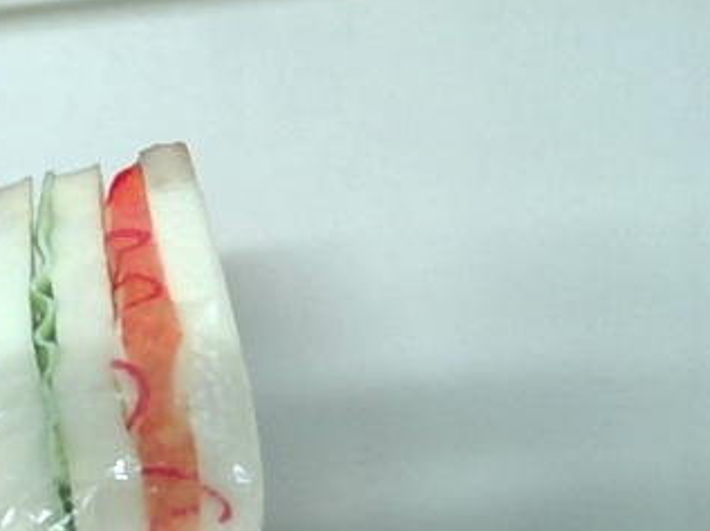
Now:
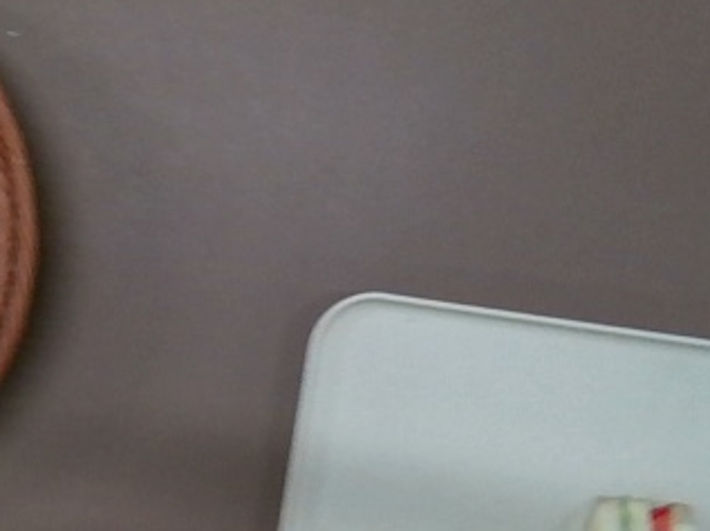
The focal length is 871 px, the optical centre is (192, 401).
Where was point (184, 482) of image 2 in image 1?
out of view
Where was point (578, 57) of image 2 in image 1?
out of view
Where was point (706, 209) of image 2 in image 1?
out of view
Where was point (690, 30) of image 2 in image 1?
out of view
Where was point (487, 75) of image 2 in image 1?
out of view
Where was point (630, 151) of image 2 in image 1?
out of view
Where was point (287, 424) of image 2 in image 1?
out of view
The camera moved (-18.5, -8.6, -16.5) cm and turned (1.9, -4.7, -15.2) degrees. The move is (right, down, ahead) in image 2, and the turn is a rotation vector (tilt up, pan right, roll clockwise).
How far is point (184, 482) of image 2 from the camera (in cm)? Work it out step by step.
In image 1: out of view, so can't triangulate
Depth ≈ 50.0 cm
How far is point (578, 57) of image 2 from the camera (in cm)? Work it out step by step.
In image 1: out of view, so can't triangulate
Depth ≈ 44.1 cm
